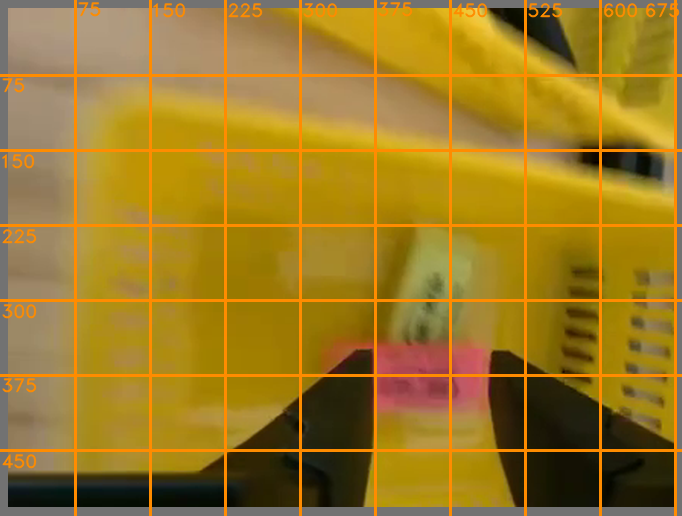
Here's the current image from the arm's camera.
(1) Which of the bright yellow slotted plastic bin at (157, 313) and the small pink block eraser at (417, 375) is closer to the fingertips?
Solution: the small pink block eraser
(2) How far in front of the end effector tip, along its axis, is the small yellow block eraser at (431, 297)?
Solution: 4.6 cm
